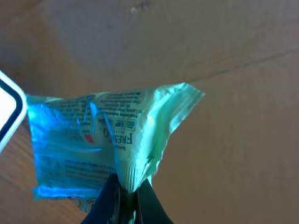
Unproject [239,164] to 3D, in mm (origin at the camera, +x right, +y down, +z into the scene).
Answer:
(137, 81, 323)

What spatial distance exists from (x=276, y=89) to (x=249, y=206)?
0.238 m

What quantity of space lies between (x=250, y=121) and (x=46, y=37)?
0.274m

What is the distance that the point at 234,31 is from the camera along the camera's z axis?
21.3 centimetres

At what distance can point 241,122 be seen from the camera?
27.8cm

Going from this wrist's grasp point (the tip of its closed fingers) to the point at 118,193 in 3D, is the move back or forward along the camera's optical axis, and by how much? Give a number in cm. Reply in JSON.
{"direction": "back", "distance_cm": 1.7}

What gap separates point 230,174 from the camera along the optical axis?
338 millimetres

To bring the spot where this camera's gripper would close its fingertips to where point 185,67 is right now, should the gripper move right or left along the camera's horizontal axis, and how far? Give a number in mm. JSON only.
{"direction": "right", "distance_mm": 50}

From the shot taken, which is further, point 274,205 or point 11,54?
point 274,205

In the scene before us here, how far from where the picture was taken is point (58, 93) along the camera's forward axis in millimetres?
258

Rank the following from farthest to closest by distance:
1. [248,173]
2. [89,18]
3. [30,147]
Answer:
[248,173]
[30,147]
[89,18]

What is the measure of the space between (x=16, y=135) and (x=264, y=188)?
0.394 metres

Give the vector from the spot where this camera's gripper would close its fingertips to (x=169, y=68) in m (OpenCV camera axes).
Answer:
(0.032, -0.085, 0.143)

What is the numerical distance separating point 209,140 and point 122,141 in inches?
9.24

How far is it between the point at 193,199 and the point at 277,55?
270 mm

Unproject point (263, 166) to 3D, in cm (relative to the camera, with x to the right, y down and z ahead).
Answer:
(17.3, 8.3, 32.4)

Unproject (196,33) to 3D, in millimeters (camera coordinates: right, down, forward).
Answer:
(48, -82, 215)

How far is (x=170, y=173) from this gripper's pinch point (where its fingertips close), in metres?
0.260

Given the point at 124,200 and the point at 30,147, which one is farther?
the point at 30,147

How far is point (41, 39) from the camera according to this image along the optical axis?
0.221 m

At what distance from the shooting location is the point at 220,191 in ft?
1.178

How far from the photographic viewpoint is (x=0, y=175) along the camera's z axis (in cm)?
23.0

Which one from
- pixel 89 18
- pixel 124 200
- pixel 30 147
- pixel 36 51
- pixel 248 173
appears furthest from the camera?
pixel 248 173

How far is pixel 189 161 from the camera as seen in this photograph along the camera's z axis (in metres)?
0.324

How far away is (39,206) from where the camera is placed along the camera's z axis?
0.268 metres

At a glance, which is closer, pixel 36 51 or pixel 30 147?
pixel 36 51

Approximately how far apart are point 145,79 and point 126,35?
0.057m
